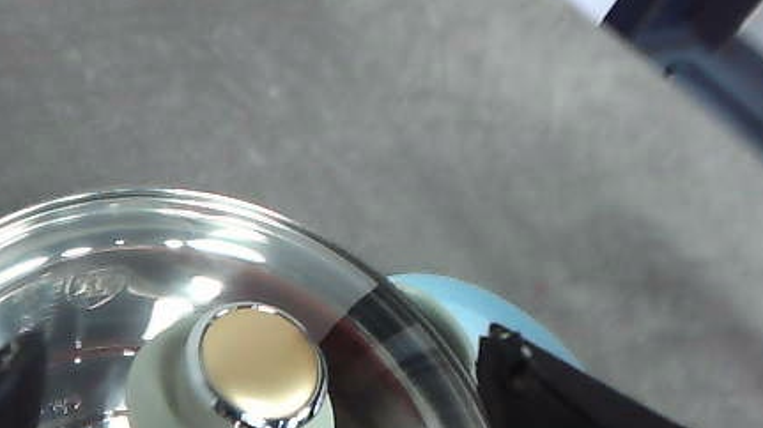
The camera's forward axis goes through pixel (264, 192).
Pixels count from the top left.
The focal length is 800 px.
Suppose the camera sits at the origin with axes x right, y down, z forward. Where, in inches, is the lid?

(-1.2, 2.2, 9.8)

